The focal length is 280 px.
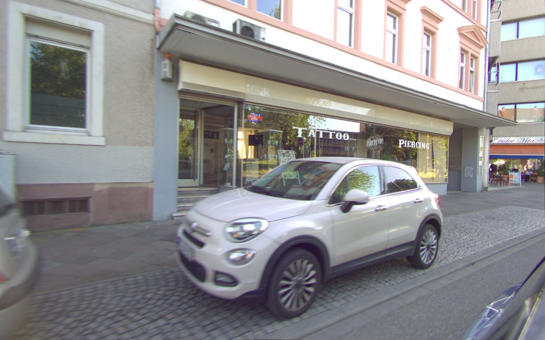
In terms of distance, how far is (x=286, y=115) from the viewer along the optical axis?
14088 millimetres

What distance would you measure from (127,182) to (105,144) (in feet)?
2.77

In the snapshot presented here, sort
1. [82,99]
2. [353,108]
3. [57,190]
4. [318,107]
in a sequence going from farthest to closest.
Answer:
[353,108]
[318,107]
[82,99]
[57,190]

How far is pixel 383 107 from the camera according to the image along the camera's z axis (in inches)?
408

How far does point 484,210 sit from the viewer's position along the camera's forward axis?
9225 millimetres

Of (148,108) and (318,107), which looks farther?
(318,107)

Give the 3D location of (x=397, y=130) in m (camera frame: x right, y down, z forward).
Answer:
(7.08, -1.90, 15.50)

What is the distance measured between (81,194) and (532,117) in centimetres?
3632

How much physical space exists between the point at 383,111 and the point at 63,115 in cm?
956

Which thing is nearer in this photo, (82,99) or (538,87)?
(82,99)

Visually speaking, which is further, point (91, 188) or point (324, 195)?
point (91, 188)

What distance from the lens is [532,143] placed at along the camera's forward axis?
2641cm

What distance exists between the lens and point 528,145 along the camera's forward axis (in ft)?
86.7

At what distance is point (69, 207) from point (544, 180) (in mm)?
35727

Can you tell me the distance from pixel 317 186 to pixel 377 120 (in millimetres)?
8082

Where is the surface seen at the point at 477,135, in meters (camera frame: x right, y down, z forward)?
(11.64, -1.67, 15.73)

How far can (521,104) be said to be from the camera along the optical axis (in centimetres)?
2735

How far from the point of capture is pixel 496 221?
7.63 metres

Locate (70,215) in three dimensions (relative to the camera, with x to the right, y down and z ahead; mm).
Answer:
(-3732, 879, 5308)

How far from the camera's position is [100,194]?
5.59m

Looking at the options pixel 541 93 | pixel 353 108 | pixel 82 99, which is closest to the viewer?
pixel 82 99

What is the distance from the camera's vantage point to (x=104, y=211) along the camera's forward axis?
18.5 ft

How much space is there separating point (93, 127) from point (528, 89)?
35.3 m
